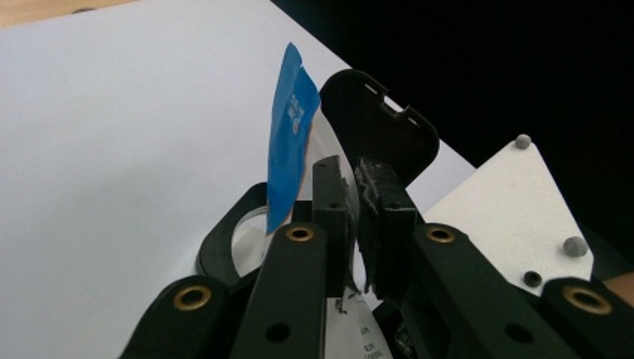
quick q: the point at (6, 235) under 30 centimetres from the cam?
Yes
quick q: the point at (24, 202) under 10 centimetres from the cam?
No
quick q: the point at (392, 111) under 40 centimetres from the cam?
Yes
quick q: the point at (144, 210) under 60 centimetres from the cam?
Yes
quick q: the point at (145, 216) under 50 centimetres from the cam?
Yes
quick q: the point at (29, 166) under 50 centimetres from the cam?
Yes
